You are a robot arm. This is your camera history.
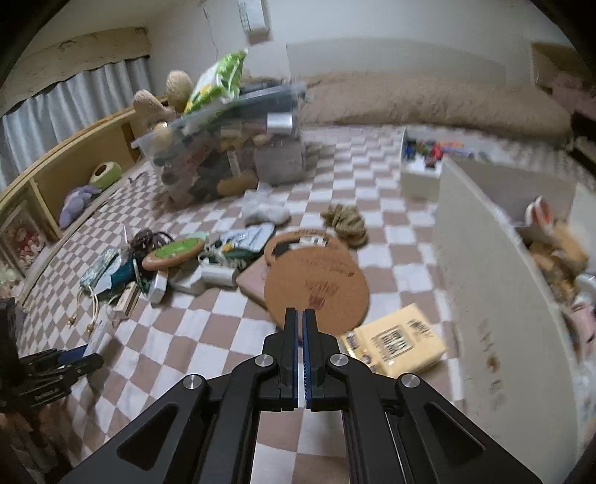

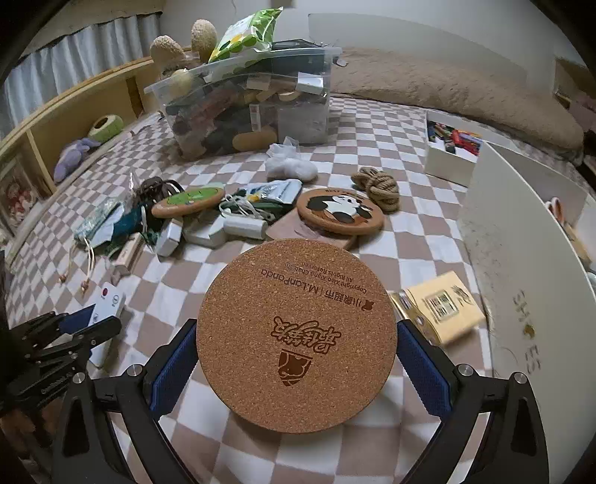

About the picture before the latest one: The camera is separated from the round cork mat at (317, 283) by 20.6cm.
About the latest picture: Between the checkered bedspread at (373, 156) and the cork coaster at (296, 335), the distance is 35.5cm.
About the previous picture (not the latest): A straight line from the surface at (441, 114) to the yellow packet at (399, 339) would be 82.3cm long.
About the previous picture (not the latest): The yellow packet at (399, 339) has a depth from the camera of 15.1cm.
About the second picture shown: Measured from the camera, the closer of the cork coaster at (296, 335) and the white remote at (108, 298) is the cork coaster.
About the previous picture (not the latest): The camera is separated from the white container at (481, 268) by 12.7cm.
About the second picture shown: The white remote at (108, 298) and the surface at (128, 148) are 63.0cm apart.
